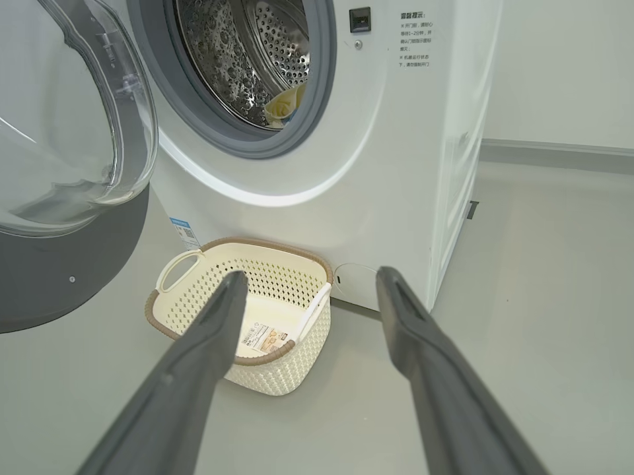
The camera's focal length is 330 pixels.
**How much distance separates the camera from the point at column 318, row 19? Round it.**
Roughly 0.33 m.

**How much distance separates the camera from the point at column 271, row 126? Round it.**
Roughly 0.62 m.

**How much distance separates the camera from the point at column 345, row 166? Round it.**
Roughly 0.43 m.

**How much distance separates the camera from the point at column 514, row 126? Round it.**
Roughly 0.87 m.

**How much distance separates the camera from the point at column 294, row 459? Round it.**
Roughly 0.44 m.

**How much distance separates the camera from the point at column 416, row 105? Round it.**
Roughly 0.33 m.

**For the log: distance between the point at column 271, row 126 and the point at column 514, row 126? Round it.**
Roughly 0.68 m.

